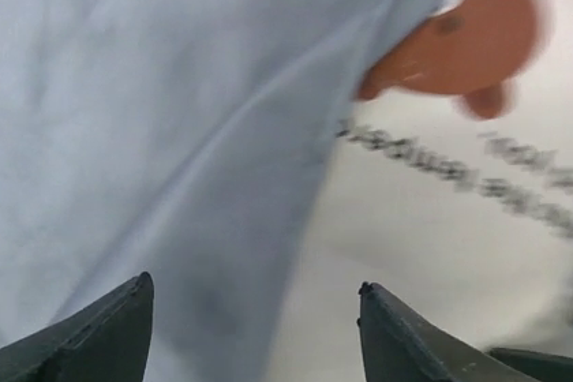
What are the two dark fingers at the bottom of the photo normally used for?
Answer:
They are used for gripping and holding objects.
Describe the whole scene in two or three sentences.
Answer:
A grey-blue cloth with a diagonal crease fills much of the left side, lying over a pale surface. The pale surface carries dark lettering and part of an orange-brown shape at the top right. Two dark gripper fingers reach in from the bottom edge.
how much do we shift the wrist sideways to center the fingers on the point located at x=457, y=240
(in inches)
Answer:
right 3.1 inches
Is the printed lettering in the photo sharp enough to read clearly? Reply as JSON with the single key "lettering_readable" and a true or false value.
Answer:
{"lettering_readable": false}
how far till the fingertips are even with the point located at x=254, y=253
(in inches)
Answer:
~1.5 inches
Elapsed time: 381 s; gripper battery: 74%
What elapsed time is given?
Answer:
381 s
